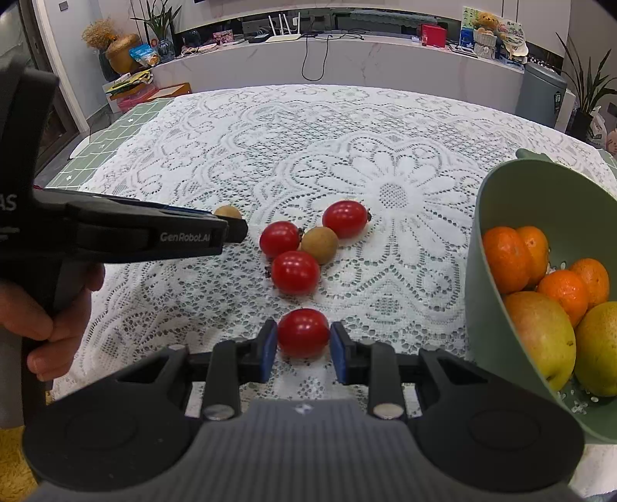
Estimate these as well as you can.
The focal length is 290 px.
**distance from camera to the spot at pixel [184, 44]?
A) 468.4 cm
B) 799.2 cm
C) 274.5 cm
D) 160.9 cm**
D

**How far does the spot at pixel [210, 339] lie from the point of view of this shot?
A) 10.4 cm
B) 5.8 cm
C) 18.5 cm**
C

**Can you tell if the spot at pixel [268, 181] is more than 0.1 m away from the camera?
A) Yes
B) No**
A

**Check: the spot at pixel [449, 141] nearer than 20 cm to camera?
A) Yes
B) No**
B

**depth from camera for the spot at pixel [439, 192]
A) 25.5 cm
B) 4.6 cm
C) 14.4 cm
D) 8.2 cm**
A

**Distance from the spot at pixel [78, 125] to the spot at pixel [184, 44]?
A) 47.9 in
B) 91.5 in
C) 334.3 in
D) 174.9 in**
A

